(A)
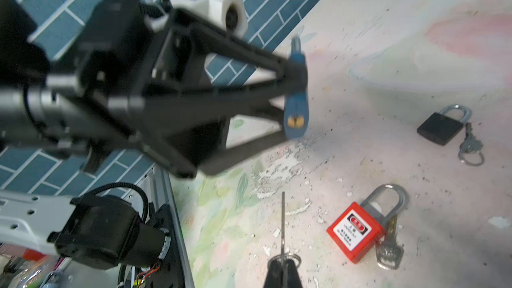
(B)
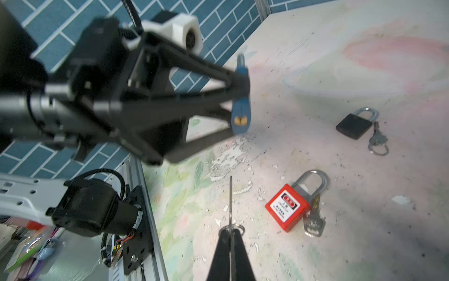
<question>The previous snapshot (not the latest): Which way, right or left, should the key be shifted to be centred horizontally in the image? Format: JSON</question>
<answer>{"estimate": "left"}</answer>
